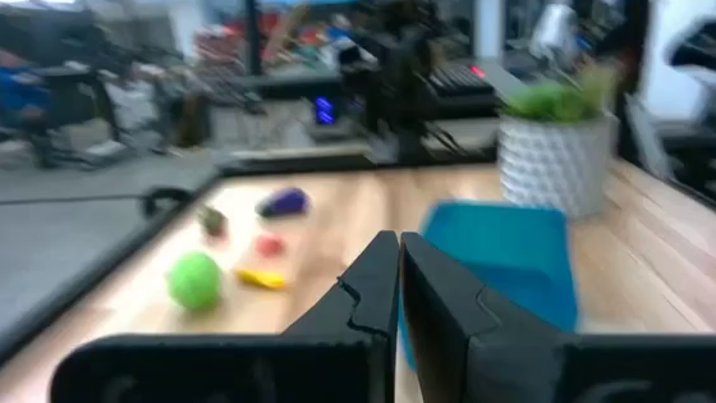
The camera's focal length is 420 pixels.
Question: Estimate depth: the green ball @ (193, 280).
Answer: Roughly 39.6 cm.

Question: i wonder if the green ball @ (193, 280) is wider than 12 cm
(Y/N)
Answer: N.

